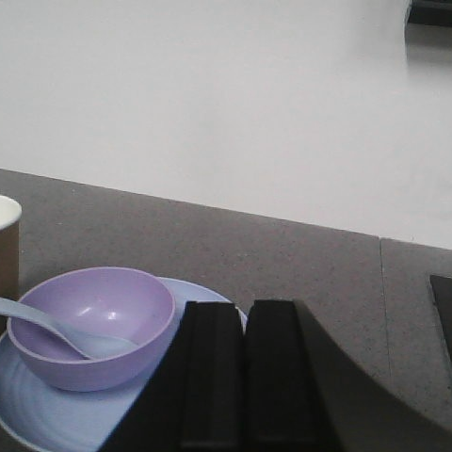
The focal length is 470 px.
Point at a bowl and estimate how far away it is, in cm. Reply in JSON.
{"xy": [127, 303], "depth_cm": 45.4}
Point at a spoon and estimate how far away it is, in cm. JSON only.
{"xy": [91, 346], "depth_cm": 41.7}
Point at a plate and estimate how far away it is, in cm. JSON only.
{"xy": [46, 418], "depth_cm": 35.7}
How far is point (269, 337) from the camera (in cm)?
9.9
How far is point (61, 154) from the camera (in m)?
0.815
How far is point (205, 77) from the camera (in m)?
0.703
